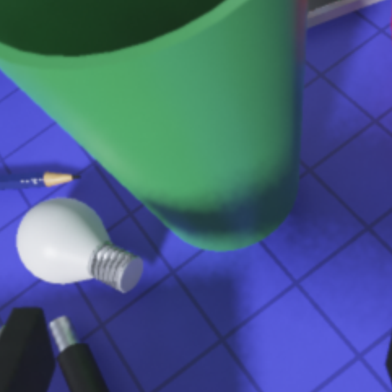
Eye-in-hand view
**Question:** I'd like the distance from the camera to the bulb @ (x=74, y=246).
A: 537mm B: 183mm C: 314mm
**Answer:** B: 183mm

**Question:** Between the plug @ (x=88, y=391) and the spot at pixel (x=308, y=139), which is further from where the shot was taken?
A: the spot at pixel (x=308, y=139) B: the plug @ (x=88, y=391)
**Answer:** A: the spot at pixel (x=308, y=139)

**Question:** Where along the depth axis is the spot at pixel (x=122, y=387), counting from the camera?
A: 325mm B: 181mm
**Answer:** B: 181mm

**Question:** distance from camera to the spot at pixel (x=355, y=83)?
A: 1042mm B: 367mm C: 218mm D: 619mm
**Answer:** C: 218mm

**Question:** For this photo, is the spot at pixel (x=351, y=81) or the spot at pixel (x=40, y=5) closer to the camera?
A: the spot at pixel (x=40, y=5) B: the spot at pixel (x=351, y=81)
**Answer:** A: the spot at pixel (x=40, y=5)

**Question:** What distance separates the spot at pixel (x=74, y=173) from the camera?
A: 130mm B: 233mm
**Answer:** B: 233mm

**Question:** The spot at pixel (x=47, y=132): less than 200mm from camera?
A: Yes B: No
**Answer:** B: No

**Question:** distance the bulb @ (x=74, y=246) and the plug @ (x=88, y=391)
A: 24mm B: 6mm C: 48mm D: 12mm
**Answer:** C: 48mm

